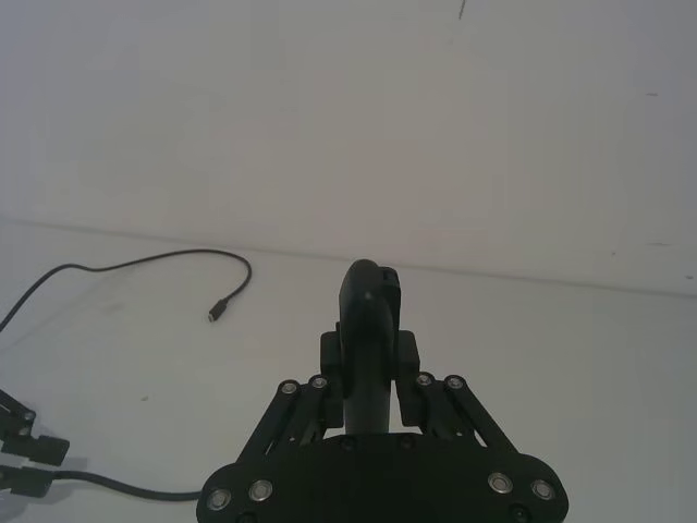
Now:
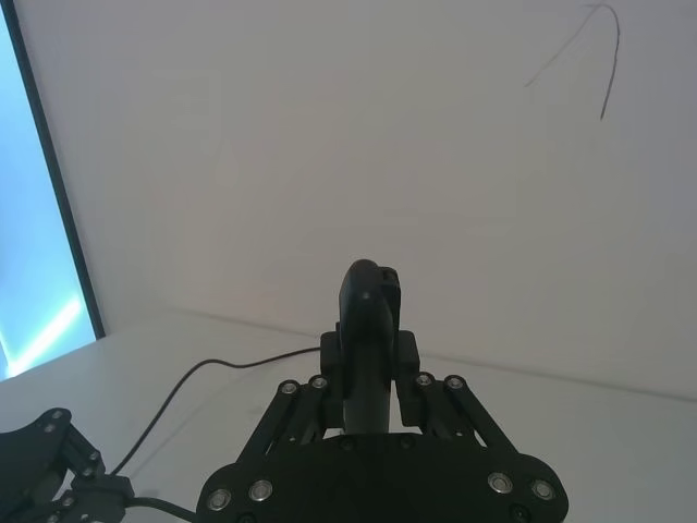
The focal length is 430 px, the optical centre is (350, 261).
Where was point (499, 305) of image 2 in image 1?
[369, 200]
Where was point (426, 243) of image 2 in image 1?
[300, 137]
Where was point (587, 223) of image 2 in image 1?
[448, 119]
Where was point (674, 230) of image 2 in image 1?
[516, 127]
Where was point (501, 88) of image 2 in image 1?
out of view
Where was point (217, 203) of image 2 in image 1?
[58, 85]
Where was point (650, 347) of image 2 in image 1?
[492, 235]
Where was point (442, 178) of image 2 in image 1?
[317, 66]
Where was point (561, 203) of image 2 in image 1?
[427, 98]
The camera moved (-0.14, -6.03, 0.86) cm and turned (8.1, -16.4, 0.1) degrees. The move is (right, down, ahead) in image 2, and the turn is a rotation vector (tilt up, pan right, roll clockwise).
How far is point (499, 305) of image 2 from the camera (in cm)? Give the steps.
Same point in image 1: (369, 200)
Lens distortion: small
Corrected for the turn = (369, 200) rotated by (-8.1, 16.4, -0.1) degrees = (497, 260)
Parallax in y = 260 - 305 = -45 px
Pixels from centre = 260 - 261 = -1 px
Depth = (focal length · move down - pixels from centre · move ahead) / parallax = (430 · (-6.03) - (-1) · 0.86) / (-45) = (-2592.9 - (-0.86)) / (-45) = -2592.04 / (-45) = 57.6 cm
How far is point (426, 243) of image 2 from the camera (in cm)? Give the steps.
Same point in image 1: (300, 137)
Lens distortion: small
Corrected for the turn = (300, 137) rotated by (-8.1, 16.4, -0.1) degrees = (424, 200)
Parallax in y = 200 - 243 = -43 px
Pixels from centre = 200 - 261 = -61 px
Depth = (focal length · move down - pixels from centre · move ahead) / parallax = (430 · (-6.03) - (-61) · 0.86) / (-43) = (-2592.9 - (-52.46)) / (-43) = -2540.44 / (-43) = 59.1 cm
